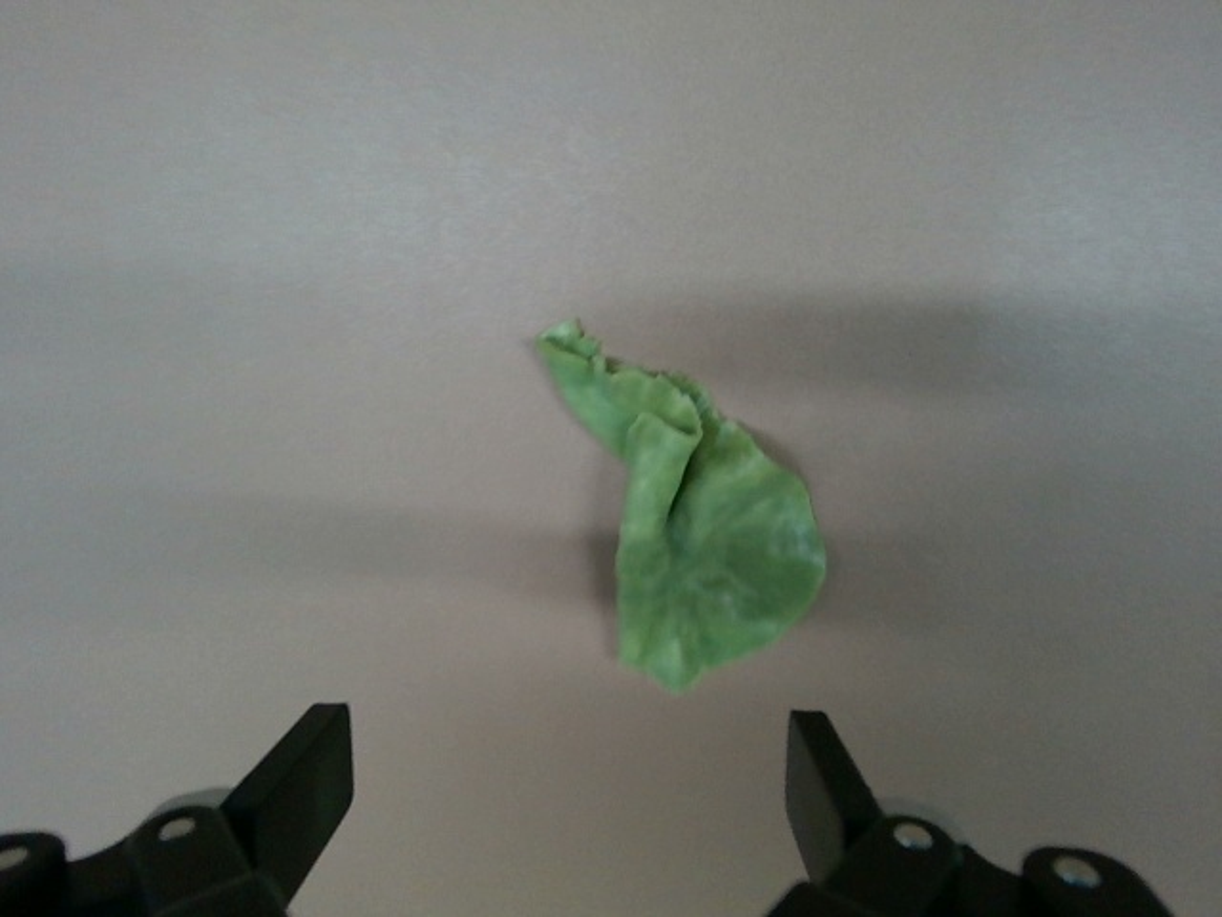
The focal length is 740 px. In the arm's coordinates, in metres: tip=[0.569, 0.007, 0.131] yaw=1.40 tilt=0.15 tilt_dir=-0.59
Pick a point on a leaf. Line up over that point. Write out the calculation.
Leaf: pixel (718, 558)
Where the gripper would land: (610, 551)
Offset right in the image: about 0.042 m
Offset up in the image: about -0.001 m
Image right, in the arm's axes = (cos(yaw), sin(yaw)) = (cos(1.40), sin(1.40)) = (0.170, 0.985)
Image up, in the arm's axes = (-sin(yaw), cos(yaw)) = (-0.985, 0.170)
Move = offset right * image right + offset up * image up = 0.042 * (0.170, 0.985) + (-0.001) * (-0.985, 0.170) = (0.008, 0.041) m
Target = tip + move = (0.569, 0.007) + (0.008, 0.041) = (0.577, 0.048) m
Distance to move = sqrt(0.008^2 + 0.041^2) = 0.042 m
Lined up before the move (within 0.02 m)? 0.042 >= 0.02, so no
